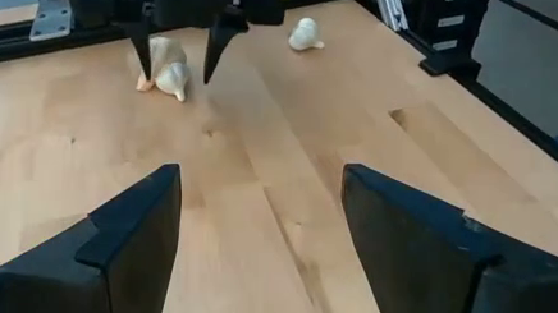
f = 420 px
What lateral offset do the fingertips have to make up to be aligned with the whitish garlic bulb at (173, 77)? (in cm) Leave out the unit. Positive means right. -6.5
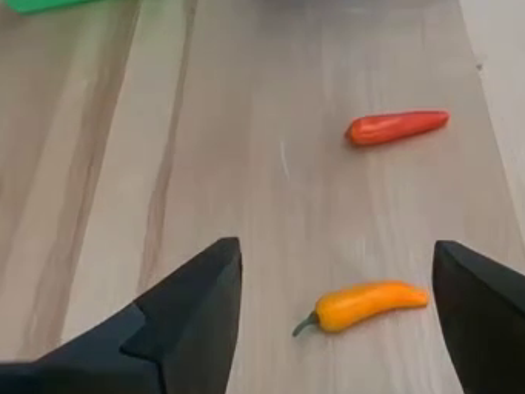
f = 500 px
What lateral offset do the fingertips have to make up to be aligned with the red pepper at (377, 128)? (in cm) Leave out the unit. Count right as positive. 3.6
